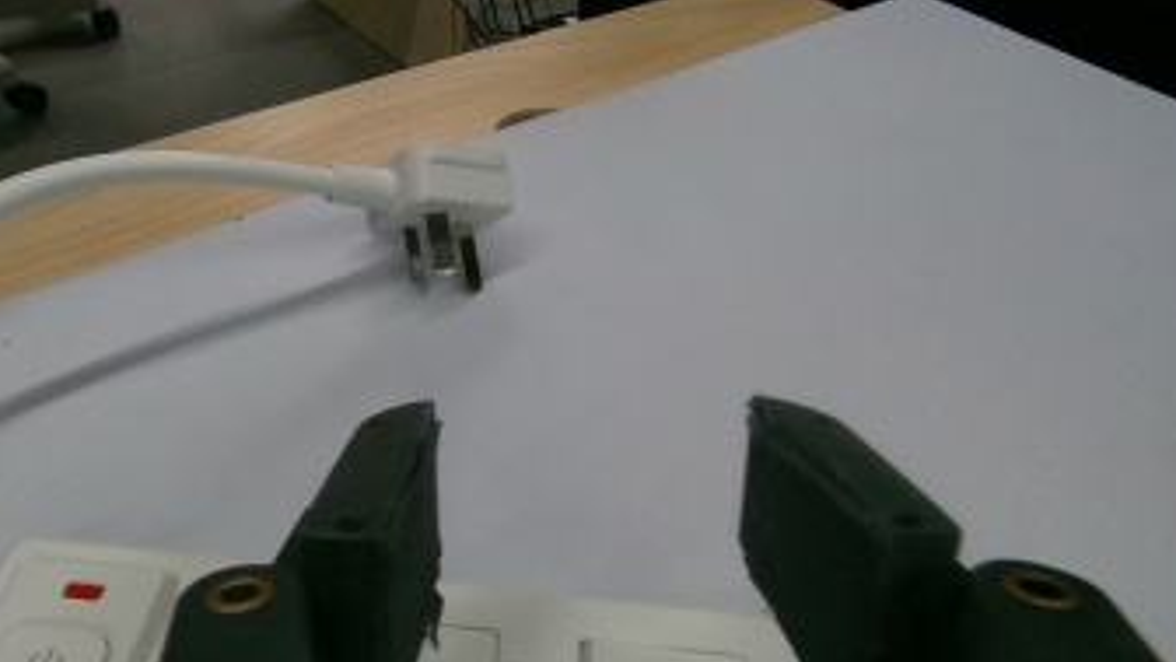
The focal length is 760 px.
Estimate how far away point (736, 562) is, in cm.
17.6
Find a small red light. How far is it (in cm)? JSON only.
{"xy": [78, 590], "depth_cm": 13.2}
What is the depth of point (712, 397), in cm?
20.9
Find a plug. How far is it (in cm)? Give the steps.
Location: (435, 197)
Edges: (330, 199), (492, 222)
Apparent span = sqrt((492 - 330)**2 + (222 - 199)**2) = 164 px
True span ~ 4.8 cm
Depth = focal length * true span / apparent span = 760 * 4.8 / 164 = 22.2 cm
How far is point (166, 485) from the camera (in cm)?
17.9
